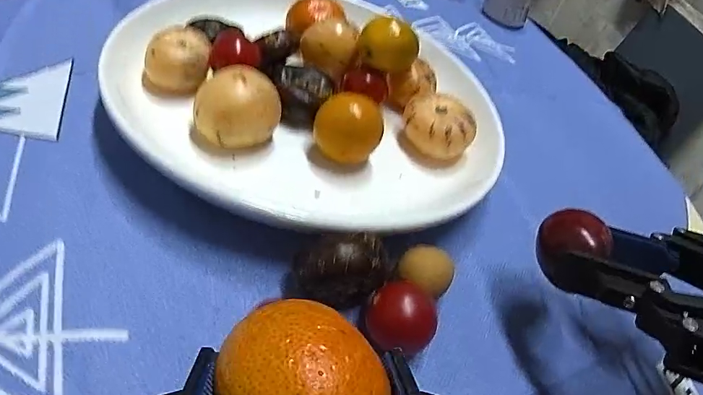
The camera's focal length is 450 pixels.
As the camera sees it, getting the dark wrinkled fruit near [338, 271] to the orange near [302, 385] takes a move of 0.6 in left, 0.8 in down and 3.2 in back.
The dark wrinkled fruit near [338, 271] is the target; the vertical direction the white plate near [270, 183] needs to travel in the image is down.
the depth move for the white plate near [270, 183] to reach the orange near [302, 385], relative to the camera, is closer
